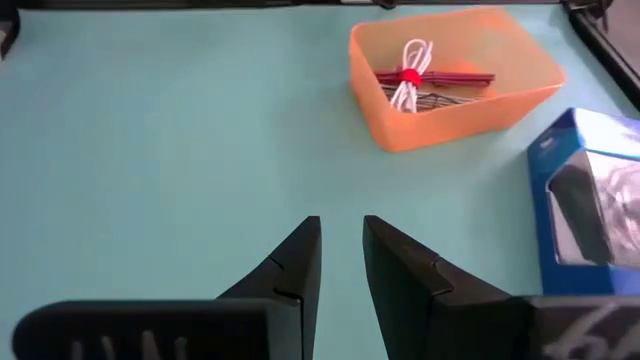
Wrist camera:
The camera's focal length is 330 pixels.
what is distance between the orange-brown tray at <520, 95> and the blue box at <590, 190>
About 9.4cm apart.
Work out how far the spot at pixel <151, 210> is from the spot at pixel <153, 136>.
It comes to 7.9cm.
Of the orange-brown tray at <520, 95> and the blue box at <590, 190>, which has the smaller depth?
The blue box sits closer.
